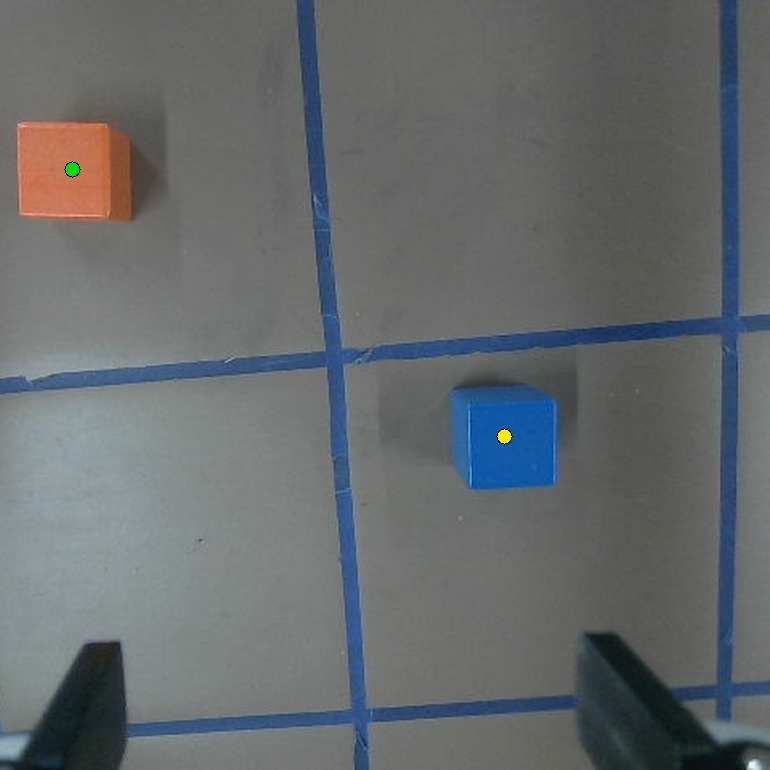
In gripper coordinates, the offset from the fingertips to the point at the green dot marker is 12.7 cm left, 14.5 cm up and 25.0 cm forward.
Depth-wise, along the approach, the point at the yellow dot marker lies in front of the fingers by 25.1 cm.
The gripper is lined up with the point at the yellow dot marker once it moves 10.4 cm right and 0.2 cm up.
